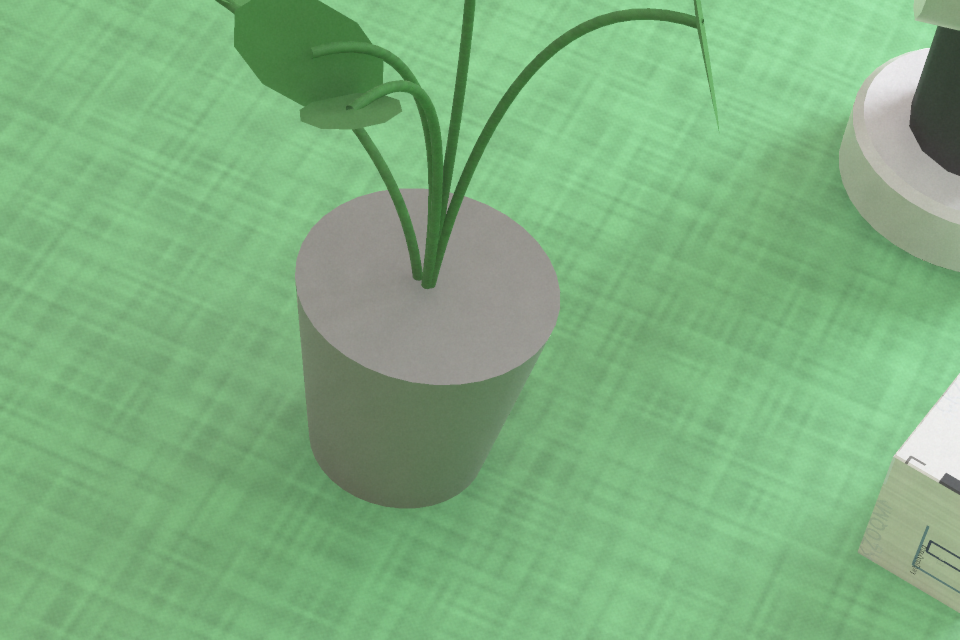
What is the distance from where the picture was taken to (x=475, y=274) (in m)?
1.244

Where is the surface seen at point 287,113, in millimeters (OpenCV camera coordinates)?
(-84, -90, 1421)

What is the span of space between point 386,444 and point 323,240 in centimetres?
8.2

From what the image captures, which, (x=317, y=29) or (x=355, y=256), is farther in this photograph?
(x=355, y=256)

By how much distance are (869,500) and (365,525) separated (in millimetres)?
208

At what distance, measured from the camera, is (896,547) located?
1283mm

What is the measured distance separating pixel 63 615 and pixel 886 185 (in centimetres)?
41.4

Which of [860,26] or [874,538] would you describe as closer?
[874,538]

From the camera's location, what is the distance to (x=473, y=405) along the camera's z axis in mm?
1222

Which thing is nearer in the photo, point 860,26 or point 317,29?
point 317,29

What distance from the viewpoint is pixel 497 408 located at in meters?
1.238

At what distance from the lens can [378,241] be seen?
124.8 centimetres

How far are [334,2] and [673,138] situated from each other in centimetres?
16.7

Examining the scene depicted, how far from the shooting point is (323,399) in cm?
124.5

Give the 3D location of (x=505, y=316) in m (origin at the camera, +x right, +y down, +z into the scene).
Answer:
(0.010, -0.001, 1.232)

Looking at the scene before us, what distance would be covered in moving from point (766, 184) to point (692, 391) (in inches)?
5.22

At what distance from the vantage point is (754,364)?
136.0cm

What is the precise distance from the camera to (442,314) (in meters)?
1.227

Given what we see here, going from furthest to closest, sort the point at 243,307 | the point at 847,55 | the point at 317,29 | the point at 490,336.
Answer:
the point at 847,55 > the point at 243,307 > the point at 490,336 > the point at 317,29

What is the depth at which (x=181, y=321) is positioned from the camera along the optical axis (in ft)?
4.362

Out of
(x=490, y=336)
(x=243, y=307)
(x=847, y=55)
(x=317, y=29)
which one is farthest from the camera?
(x=847, y=55)

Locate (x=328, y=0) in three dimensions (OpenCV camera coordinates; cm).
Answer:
(-6.9, -14.5, 147.4)

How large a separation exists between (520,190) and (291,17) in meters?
0.334
